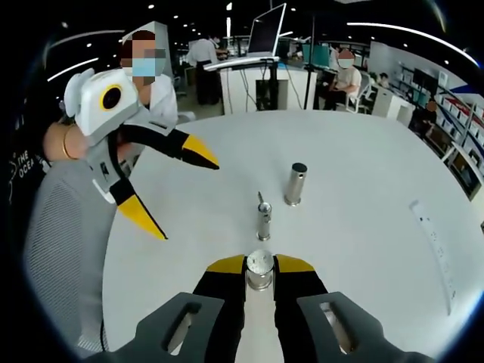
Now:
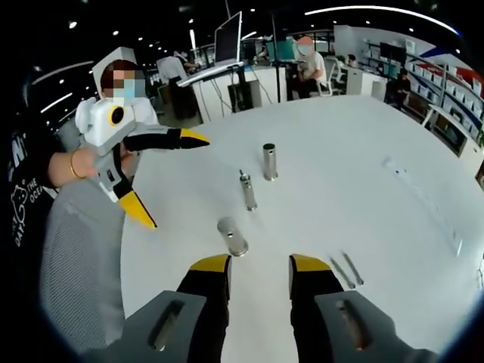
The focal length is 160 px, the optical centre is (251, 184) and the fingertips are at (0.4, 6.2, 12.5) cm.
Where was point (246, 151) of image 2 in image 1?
[268, 162]
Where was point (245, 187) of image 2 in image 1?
[263, 220]
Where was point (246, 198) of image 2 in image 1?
[259, 227]
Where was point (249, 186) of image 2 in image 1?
[268, 220]
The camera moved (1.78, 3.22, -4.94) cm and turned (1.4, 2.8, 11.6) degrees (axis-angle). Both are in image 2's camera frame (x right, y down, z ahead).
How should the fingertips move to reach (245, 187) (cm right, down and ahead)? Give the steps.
In image 1: (263, 220)
Lens distortion: small
With the camera's turn undone = (263, 220) rotated by (-1.4, -2.8, -11.6) degrees = (263, 222)
Shift in y = 222 - 187 = 35 px
Pixels from centre = 222 - 184 = 38 px
Depth = (focal length * move down - pixels from centre * move ahead) / shift = (160 * 3.22 - 38 * (-4.94)) / 35 = (515.2 - (-187.72)) / 35 = 702.92 / 35 = 20.1 cm
Right of the camera = (x - centre x) * depth / focal length = (245 - 251) * 20.1 / 160 = -0.8 cm
Down from the camera = (y - centre y) * depth / focal length = (187 - 184) * 20.1 / 160 = 0.4 cm
Offset = (right, down, depth) - fingertips = (-0.8, 0.4, 20.1) - (0.4, 6.2, 12.5) = (-1.2, -5.8, 7.6) cm
Is that point where the fingertips would close? no
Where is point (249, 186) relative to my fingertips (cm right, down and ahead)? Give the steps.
In image 1: (268, 220)
Lens distortion: small
With the camera's turn undone = (268, 220) rotated by (-1.4, -2.8, -11.6) degrees = (268, 221)
Shift in y = 221 - 186 = 35 px
Pixels from centre = 221 - 184 = 37 px
Depth = (focal length * move down - pixels from centre * move ahead) / shift = (160 * 3.22 - 37 * (-4.94)) / 35 = (515.2 - (-182.78)) / 35 = 697.98 / 35 = 19.9 cm
Right of the camera = (x - centre x) * depth / focal length = (249 - 251) * 19.9 / 160 = -0.2 cm
Down from the camera = (y - centre y) * depth / focal length = (186 - 184) * 19.9 / 160 = 0.2 cm
Offset = (right, down, depth) - fingertips = (-0.2, 0.2, 19.9) - (0.4, 6.2, 12.5) = (-0.6, -6.0, 7.4) cm
Is that point where the fingertips would close? no
